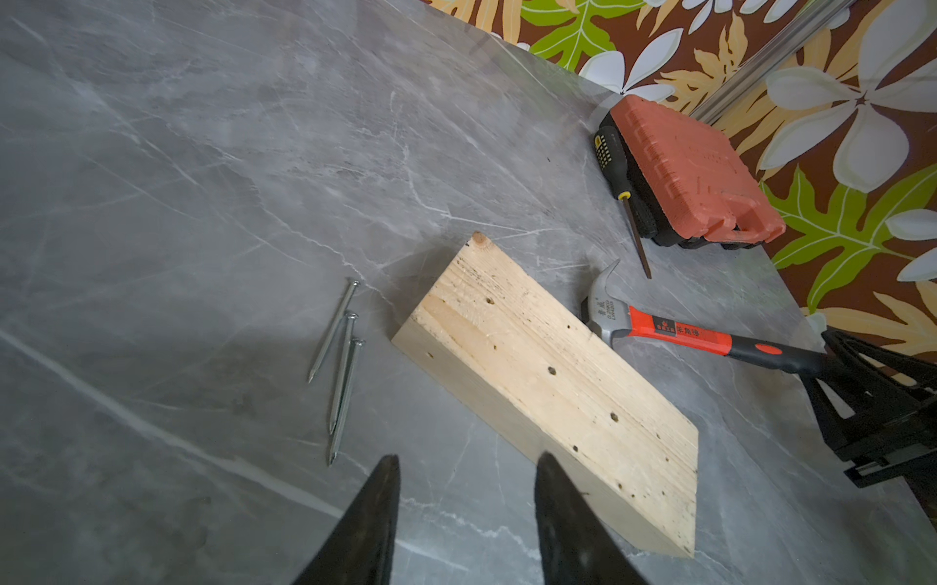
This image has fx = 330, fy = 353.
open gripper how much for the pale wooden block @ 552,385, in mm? 87 millimeters
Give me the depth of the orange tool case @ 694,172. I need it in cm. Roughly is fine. 40 centimeters
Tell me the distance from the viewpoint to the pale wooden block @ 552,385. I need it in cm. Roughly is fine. 19 centimeters
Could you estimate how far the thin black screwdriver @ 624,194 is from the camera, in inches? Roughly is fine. 15 inches
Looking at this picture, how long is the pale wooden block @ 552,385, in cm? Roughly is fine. 20 centimeters
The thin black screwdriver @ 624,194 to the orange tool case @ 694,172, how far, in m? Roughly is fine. 0.09 meters
